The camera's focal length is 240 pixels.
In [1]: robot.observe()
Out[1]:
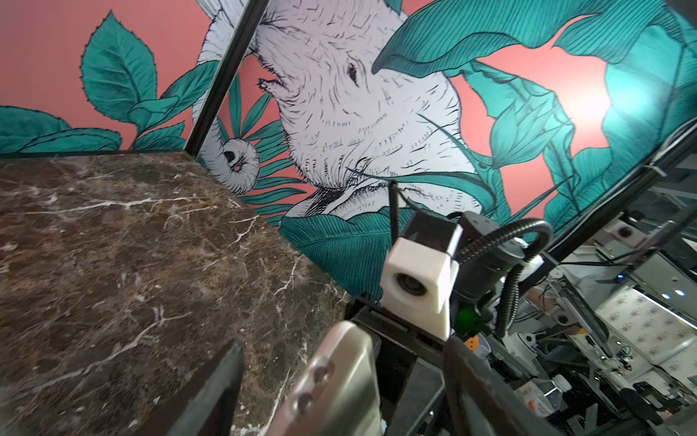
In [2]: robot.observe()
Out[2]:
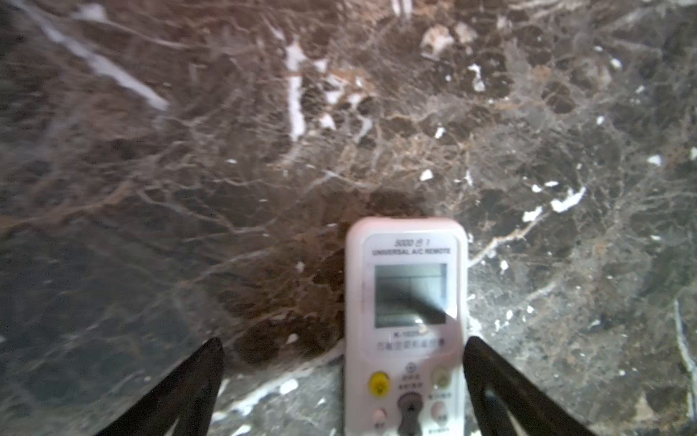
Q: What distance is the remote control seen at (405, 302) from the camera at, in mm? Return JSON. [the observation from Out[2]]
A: {"answer_mm": 96}
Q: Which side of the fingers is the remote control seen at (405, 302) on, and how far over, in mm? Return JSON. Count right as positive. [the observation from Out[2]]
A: {"right_mm": 26}
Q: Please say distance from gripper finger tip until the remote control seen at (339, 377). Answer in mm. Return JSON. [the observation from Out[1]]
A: {"answer_mm": 16}
